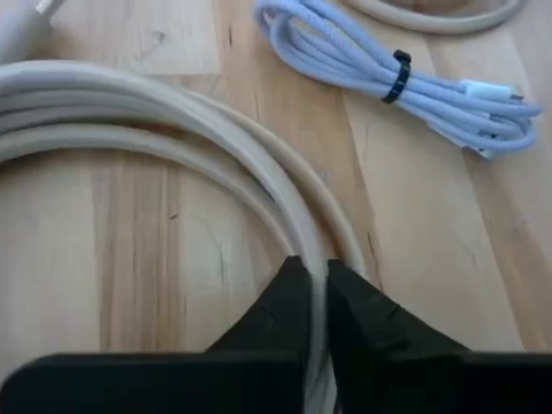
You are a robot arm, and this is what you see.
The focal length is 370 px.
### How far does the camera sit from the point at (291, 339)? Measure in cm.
6.2

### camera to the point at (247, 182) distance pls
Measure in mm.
116

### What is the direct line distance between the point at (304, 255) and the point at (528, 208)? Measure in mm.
105

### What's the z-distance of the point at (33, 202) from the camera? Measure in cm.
10.9

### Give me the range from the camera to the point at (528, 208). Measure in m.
0.146

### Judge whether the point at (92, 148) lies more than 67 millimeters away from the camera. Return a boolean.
true

